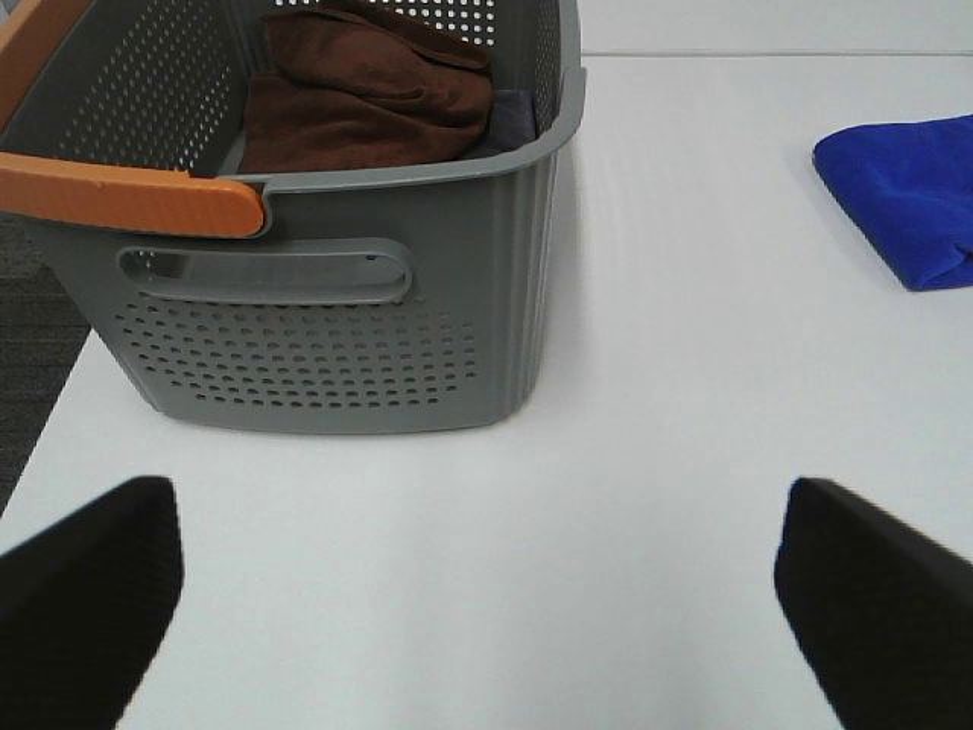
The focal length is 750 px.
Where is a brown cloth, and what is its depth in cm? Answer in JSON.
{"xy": [373, 92], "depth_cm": 61.9}
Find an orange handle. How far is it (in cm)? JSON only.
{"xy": [122, 195], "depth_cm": 30.8}
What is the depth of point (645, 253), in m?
0.559
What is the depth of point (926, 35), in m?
0.733
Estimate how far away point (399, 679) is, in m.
0.373
